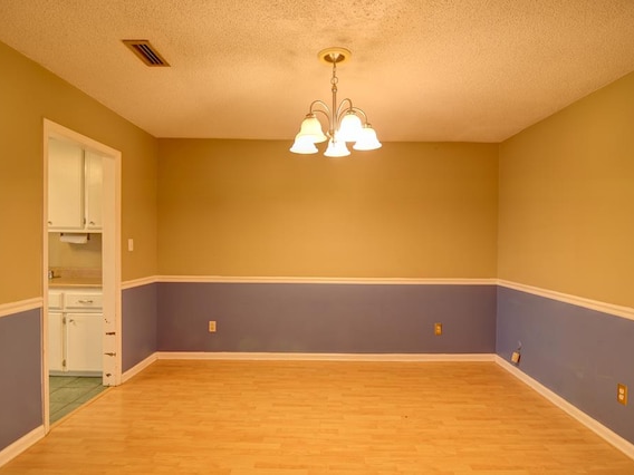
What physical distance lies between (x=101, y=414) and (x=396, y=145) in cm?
378

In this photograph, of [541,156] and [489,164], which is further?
[489,164]

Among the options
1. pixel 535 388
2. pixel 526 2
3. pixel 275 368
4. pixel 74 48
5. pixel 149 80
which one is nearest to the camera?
pixel 526 2

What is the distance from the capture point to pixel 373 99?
294cm

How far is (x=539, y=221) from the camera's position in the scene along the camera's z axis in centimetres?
336

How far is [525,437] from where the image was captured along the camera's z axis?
251 centimetres

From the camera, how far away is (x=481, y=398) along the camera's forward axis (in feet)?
10.3

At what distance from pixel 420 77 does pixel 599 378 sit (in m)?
2.52

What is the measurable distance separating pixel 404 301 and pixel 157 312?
2.81 m

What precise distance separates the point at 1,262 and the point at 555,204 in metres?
4.07

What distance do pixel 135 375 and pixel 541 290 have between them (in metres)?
4.00

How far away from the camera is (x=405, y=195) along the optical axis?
417cm

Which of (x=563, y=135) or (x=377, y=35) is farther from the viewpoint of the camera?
(x=563, y=135)

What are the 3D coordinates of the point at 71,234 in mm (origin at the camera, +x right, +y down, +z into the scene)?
(-2731, -31, 4183)

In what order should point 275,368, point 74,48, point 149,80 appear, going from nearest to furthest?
point 74,48
point 149,80
point 275,368

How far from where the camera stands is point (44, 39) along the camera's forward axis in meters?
2.16

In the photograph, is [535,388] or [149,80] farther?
[535,388]

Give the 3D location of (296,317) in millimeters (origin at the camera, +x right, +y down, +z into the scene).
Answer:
(-230, 909, 4174)

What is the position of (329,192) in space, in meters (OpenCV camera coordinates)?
(0.15, -0.52, 4.18)

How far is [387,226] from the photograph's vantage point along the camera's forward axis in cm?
418

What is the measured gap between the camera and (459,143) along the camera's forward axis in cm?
416

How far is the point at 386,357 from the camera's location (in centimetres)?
413

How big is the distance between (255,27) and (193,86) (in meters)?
1.00
